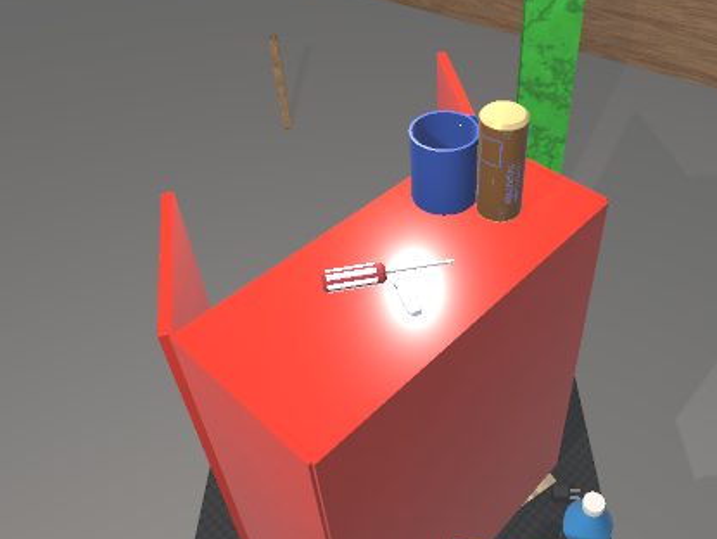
Operator: What is the distance between the mug at [444, 171] and the can at [501, 159], measured point to point in cm? Number only.
Robot: 6.8
Operator: Please report the distance between the lens and the bottle at [586, 527]. (in cm) Number only.
Robot: 99.8
Operator: Where along the depth axis is the spot at [562, 486], counting from the camera in cm? Number only.
Robot: 118.0
Operator: Distance between the screwdriver at [363, 275] and the bottle at [586, 527] please
(in cm) Number only.
Robot: 53.7
Operator: Tell me if the spot at [270, 401] is farther away than the mug at [444, 171].
Robot: Nope
Operator: Range to the can at [501, 159] in cm? Number only.
Robot: 74.0
Operator: Kindly provide the distance between the spot at [567, 522] and the spot at [7, 479]. (in cm) Number only.
Robot: 176.0
